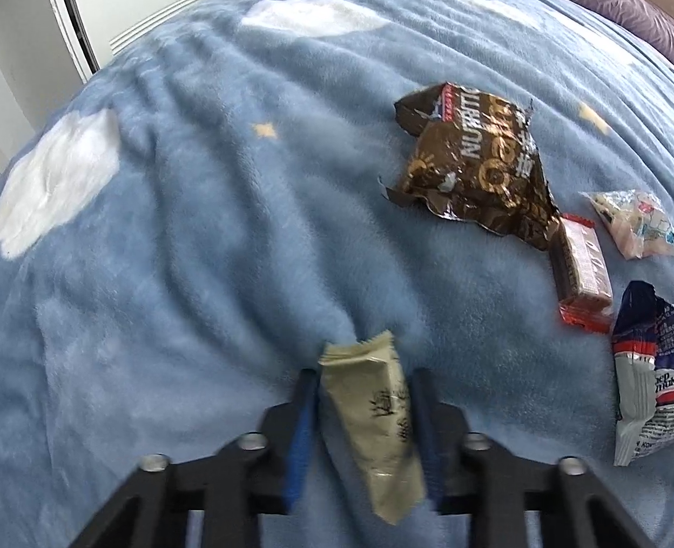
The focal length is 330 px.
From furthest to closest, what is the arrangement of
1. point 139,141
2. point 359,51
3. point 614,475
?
point 359,51 → point 139,141 → point 614,475

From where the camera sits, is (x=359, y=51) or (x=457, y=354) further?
(x=359, y=51)

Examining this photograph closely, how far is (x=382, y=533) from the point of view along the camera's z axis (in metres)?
0.08

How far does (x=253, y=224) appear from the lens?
132 mm

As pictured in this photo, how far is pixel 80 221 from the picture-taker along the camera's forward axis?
15.1 centimetres

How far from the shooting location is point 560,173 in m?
0.15

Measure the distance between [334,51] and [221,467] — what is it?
240 mm

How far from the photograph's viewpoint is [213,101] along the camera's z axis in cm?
17.6

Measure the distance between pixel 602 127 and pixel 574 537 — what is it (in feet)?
0.82

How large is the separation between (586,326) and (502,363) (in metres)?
0.04

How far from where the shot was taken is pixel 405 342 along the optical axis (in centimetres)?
11.1

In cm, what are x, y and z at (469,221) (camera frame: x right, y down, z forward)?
(5.4, -2.2, 12.7)

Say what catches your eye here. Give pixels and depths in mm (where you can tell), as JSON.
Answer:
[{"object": "blue blanket", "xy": [187, 253], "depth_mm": 131}, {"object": "small red-ended wafer bar", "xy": [581, 275], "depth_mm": 107}, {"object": "crumpled brown bag", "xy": [478, 161], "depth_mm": 114}, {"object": "small clear candy packet", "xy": [635, 224]}, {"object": "beige snack bar", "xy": [378, 426], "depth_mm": 92}]

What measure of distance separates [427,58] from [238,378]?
228 millimetres

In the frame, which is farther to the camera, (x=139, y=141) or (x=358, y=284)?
(x=139, y=141)

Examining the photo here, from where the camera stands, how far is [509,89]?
0.18m

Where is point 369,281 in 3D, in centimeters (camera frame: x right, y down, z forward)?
(1.2, 0.3, 12.1)

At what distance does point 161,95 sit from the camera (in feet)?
0.64
